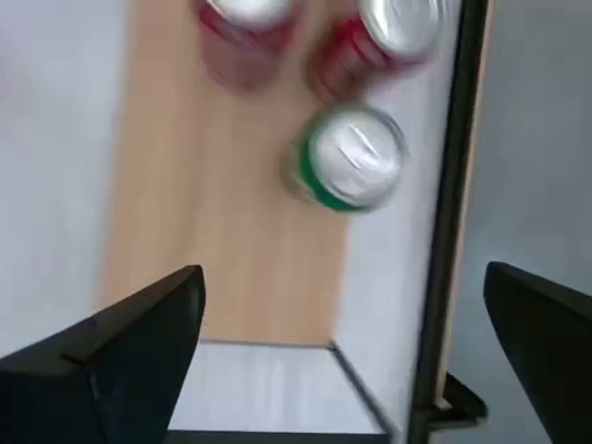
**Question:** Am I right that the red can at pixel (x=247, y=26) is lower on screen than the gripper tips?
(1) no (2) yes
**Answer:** (1)

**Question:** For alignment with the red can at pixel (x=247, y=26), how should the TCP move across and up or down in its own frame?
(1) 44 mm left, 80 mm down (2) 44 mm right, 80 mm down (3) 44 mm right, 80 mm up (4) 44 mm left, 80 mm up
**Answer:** (4)

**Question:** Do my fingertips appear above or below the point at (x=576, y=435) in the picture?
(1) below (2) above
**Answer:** (2)

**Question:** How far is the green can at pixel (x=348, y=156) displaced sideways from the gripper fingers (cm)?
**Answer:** 1.7 cm right

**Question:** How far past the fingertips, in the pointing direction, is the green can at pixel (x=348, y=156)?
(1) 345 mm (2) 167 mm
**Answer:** (2)

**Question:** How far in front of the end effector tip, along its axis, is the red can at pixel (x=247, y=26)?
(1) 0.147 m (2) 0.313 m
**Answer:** (1)

